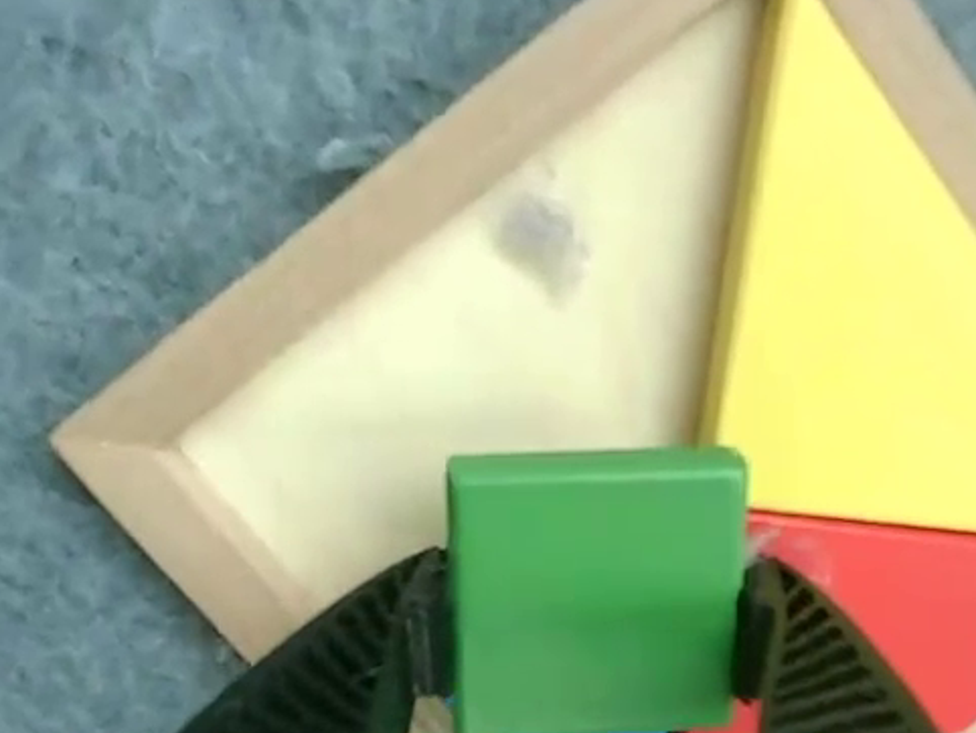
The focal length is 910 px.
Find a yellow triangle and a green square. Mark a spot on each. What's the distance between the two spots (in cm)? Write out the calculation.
Yellow triangle: pixel (889, 387), depth ≈ 12.1 cm
Green square: pixel (598, 559), depth ≈ 10.7 cm
Offset in the image plane ≈ 4.4 cm
Depth offset = 12.1 − 10.7 = 1.4 cm
Distance = √(offset in the image plane² + depth offset²) = √(4.4² + 1.4²) = 4.6 cm
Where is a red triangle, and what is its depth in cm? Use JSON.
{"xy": [970, 614], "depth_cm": 12.7}
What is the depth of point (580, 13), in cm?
11.1
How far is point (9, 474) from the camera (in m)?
0.13
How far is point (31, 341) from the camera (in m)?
0.12
